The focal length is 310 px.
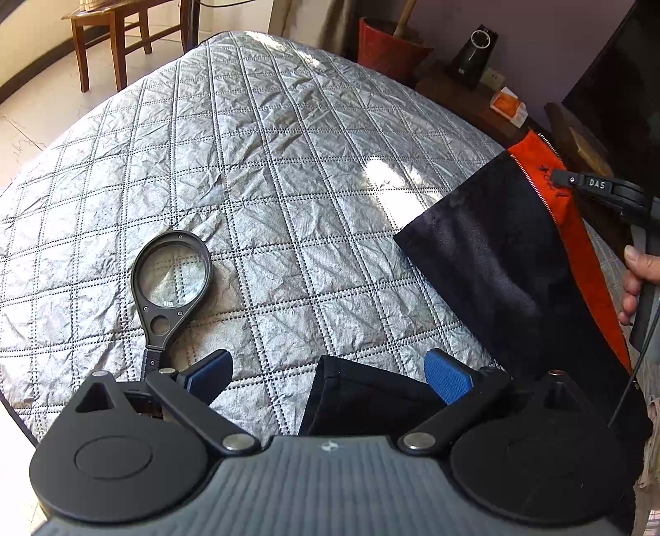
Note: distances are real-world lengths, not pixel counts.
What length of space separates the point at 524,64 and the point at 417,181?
109.9cm

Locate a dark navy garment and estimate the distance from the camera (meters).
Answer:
[495,256], 0.273 meters

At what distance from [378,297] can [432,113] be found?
0.343 metres

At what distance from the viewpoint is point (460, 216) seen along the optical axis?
0.922ft

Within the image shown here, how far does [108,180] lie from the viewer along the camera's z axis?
24.0 centimetres

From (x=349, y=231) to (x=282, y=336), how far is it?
0.376 ft

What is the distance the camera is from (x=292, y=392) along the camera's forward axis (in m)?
0.205

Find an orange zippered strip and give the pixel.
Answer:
[578, 238]

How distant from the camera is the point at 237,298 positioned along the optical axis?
0.226 meters

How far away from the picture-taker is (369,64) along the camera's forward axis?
788 mm

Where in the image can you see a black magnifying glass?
[171,276]

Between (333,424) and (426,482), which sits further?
(333,424)

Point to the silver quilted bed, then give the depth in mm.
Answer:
[267,164], 292 mm

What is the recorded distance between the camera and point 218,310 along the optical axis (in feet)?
0.714

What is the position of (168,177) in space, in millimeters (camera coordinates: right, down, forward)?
(-154, -99, 258)

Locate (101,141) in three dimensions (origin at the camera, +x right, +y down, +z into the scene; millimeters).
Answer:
(-266, -163, 261)

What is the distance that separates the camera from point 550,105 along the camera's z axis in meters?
0.824

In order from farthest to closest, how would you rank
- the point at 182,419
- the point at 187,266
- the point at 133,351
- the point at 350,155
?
the point at 350,155
the point at 187,266
the point at 133,351
the point at 182,419

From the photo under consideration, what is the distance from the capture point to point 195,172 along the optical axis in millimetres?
265

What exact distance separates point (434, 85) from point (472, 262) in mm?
799

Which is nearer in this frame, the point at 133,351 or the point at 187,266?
the point at 133,351
